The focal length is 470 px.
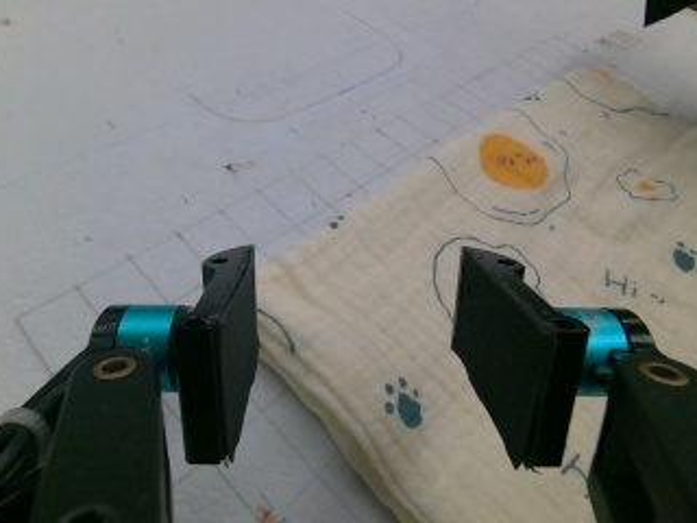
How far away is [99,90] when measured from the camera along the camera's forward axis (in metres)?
0.21

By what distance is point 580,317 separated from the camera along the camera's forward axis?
0.269ft

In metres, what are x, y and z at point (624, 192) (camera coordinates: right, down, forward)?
(0.141, -0.035, 0.254)

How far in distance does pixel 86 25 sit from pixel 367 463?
0.862 ft

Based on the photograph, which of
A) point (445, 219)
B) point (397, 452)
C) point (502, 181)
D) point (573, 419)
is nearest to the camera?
point (397, 452)

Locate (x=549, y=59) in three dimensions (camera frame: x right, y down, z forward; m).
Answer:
(0.143, -0.144, 0.347)

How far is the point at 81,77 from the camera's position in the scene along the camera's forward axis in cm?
21.5

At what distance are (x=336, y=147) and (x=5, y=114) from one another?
0.15m

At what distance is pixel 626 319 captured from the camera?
0.272 feet

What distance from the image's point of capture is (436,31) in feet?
1.10

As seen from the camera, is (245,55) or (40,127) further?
(245,55)

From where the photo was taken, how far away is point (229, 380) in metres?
0.07

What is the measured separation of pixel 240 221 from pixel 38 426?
128 mm

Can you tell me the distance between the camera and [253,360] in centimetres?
9.0

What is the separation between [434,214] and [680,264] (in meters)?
0.12

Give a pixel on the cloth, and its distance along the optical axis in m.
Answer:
[545,271], 0.203 m

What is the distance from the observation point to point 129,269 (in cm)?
15.6
